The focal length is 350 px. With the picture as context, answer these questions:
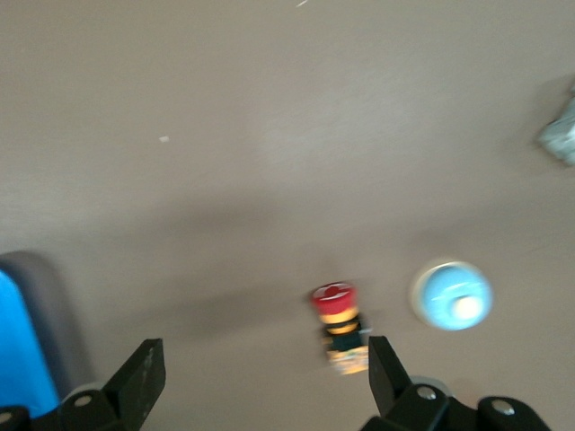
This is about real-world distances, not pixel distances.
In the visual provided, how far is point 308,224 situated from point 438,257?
0.129 metres

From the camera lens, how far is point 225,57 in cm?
30.2

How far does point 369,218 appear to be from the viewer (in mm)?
325

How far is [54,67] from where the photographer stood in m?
0.299

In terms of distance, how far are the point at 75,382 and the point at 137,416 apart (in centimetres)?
28.4

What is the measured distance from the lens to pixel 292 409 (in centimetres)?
34.9

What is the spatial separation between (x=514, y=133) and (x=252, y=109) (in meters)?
0.241

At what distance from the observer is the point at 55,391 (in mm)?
340

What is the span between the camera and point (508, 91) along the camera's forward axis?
312 millimetres

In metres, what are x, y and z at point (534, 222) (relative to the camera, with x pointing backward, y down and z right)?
(-0.329, 0.005, 0.234)

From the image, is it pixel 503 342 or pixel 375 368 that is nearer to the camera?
pixel 375 368

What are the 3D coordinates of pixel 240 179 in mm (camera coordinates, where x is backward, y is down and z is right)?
(-316, -34, -45)

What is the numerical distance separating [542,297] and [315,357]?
9.11 inches

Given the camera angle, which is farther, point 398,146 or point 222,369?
point 222,369

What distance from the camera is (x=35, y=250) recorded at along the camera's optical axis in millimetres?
319

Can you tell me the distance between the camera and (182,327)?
334mm

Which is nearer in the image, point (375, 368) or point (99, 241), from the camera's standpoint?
point (375, 368)

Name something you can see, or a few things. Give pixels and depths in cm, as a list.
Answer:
- red-and-yellow button (339,318): 30.3 cm
